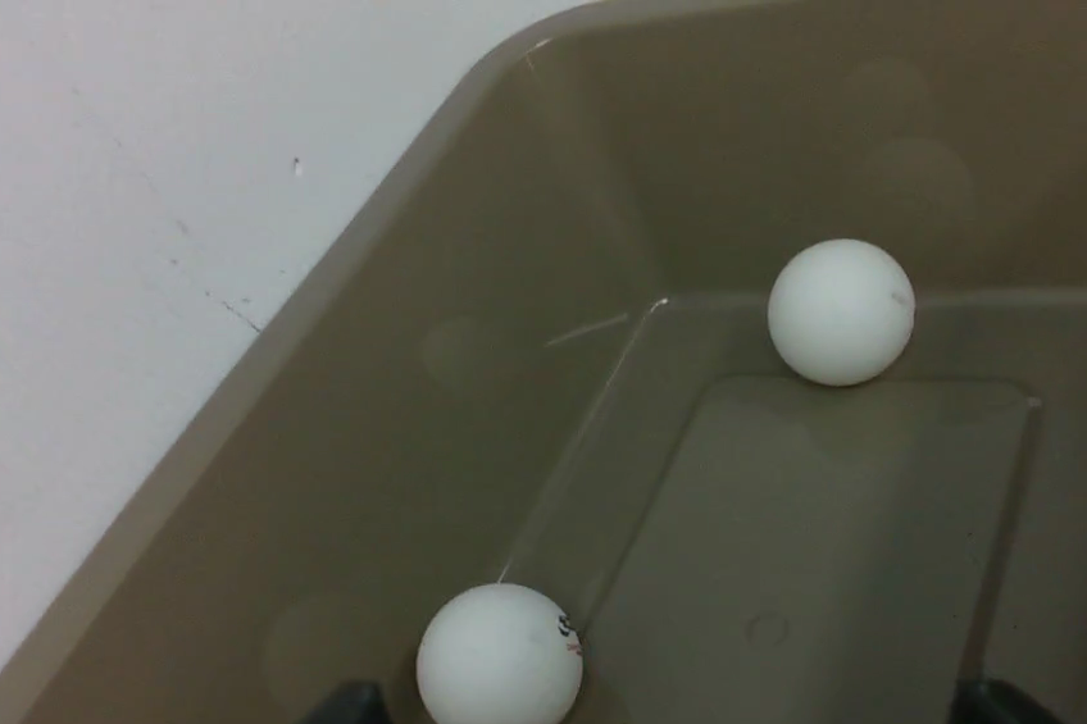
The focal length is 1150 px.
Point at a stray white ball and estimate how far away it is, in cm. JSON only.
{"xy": [838, 299], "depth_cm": 29.6}
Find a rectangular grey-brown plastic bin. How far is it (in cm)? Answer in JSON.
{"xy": [1038, 514], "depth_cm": 28.1}
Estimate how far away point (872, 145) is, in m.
0.30
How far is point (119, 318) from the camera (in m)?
0.25
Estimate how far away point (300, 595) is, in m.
0.27
